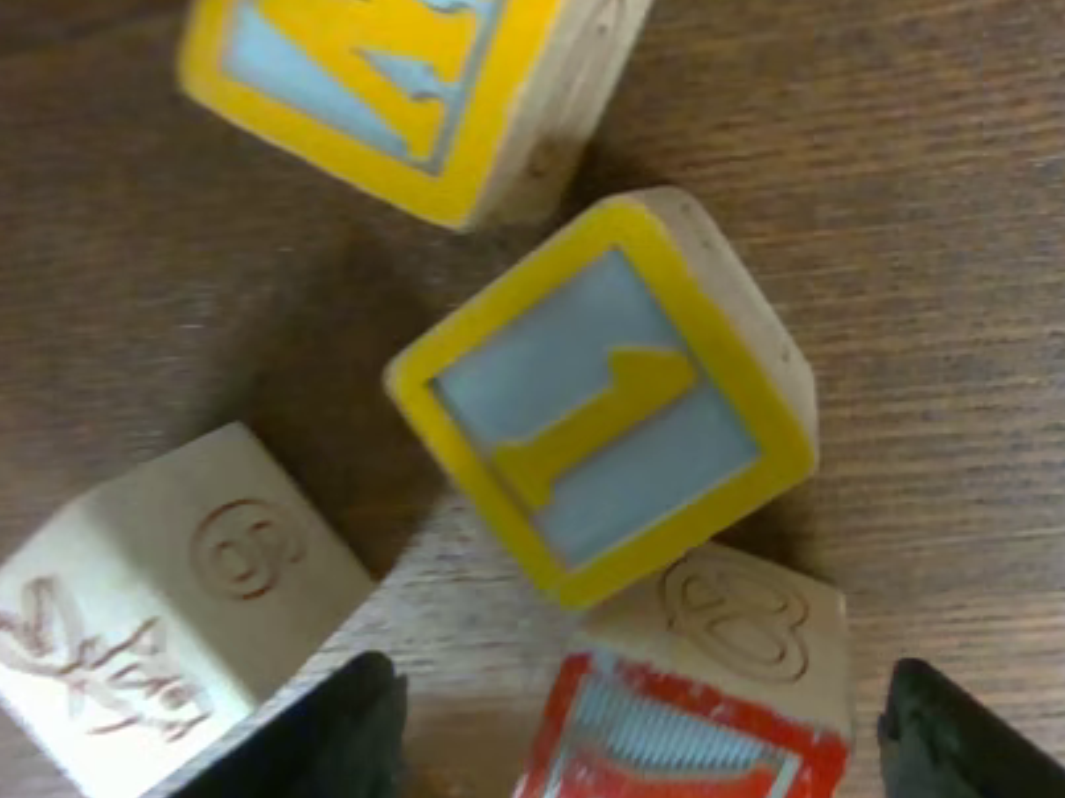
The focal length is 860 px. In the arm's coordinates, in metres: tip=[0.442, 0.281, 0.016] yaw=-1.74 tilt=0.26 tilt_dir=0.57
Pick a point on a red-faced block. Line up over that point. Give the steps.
Red-faced block: pixel (693, 733)
Spot straight below the gripper: (635, 699)
Offset right in the image: about 0.008 m
Offset up in the image: about 0.002 m
Image right, in the arm's axes = (cos(yaw), sin(yaw)) = (cos(-1.74), sin(-1.74)) = (-0.168, -0.986)
Image up, in the arm's axes = (-sin(yaw), cos(yaw)) = (0.986, -0.168)
Move = offset right * image right + offset up * image up = 0.008 * (-0.168, -0.986) + 0.002 * (0.986, -0.168) = (0.001, -0.008) m
Goal = tip + move = (0.442, 0.281) + (0.001, -0.008) = (0.443, 0.273) m
Length of the move = sqrt(0.001^2 + (-0.008)^2) = 0.008 m
Lined up already (within 0.02 m)? 0.008 < 0.02, so yes
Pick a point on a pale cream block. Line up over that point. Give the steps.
Pale cream block: pixel (165, 601)
Spot straight below the gripper: (635, 699)
Offset right in the image: about -0.052 m
Offset up in the image: about 0.009 m
Image right, in the arm's axes = (cos(yaw), sin(yaw)) = (cos(-1.74), sin(-1.74)) = (-0.168, -0.986)
Image up, in the arm's axes = (-sin(yaw), cos(yaw)) = (0.986, -0.168)
Move = offset right * image right + offset up * image up = -0.052 * (-0.168, -0.986) + 0.009 * (0.986, -0.168) = (0.018, 0.050) m
Goal = tip + move = (0.442, 0.281) + (0.018, 0.050) = (0.460, 0.331) m
Length of the move = sqrt(0.018^2 + 0.050^2) = 0.053 m
Lined up already (within 0.02 m)? 0.053 >= 0.02, so no
